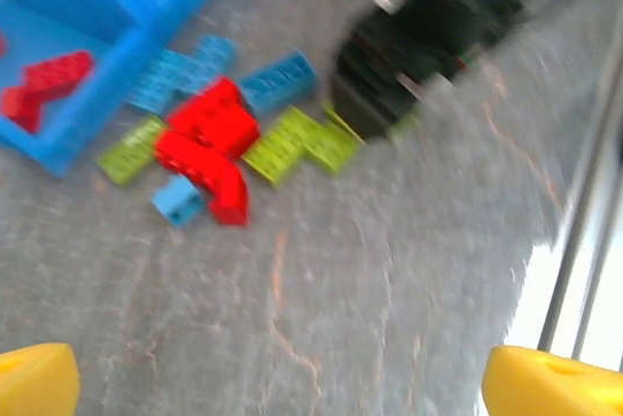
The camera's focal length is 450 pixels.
**Question:** How far must the jaws travel forward to reach the level of the light blue brick seen at (178, 201) (meters)? No need to be exact.
**Answer:** 0.24

**Question:** Do you need to move left to be aligned with the light blue brick seen at (178, 201)?
**Answer:** Yep

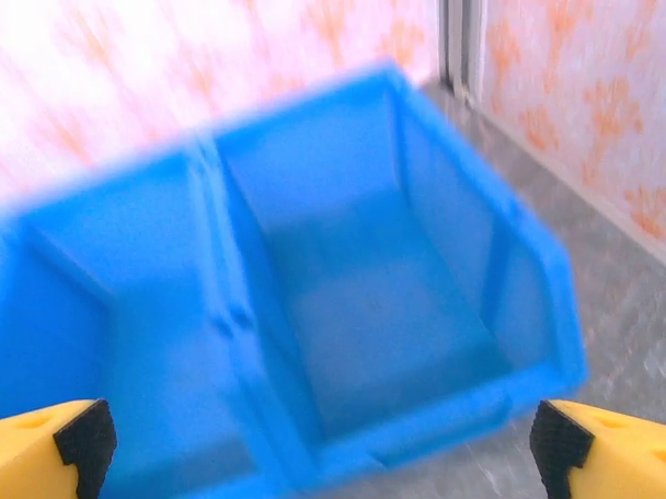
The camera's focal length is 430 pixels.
**Question:** How far must the jaws travel forward to reach the level of the blue three-compartment bin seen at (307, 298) (meters)? No need to be exact.
**Answer:** 0.22

**Question:** Do you need to move left to be aligned with the blue three-compartment bin?
**Answer:** Yep

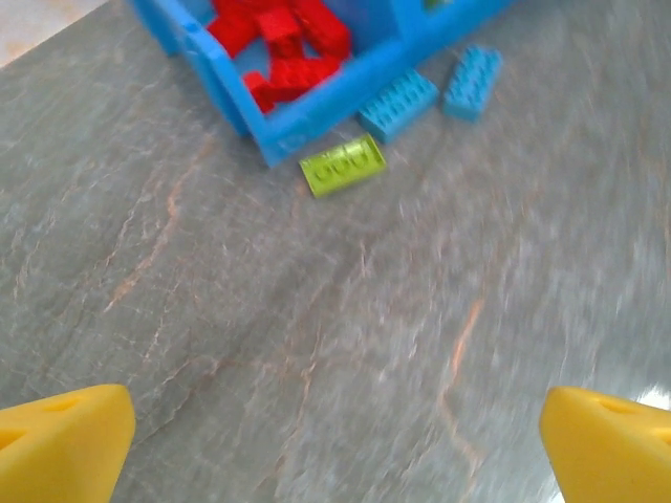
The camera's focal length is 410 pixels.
**Question:** How far must the jaws travel forward to reach the level of the bin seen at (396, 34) (meters)? No need to be exact.
**Answer:** 0.30

**Question:** Do you need to move left to be aligned with the bin?
**Answer:** Nope

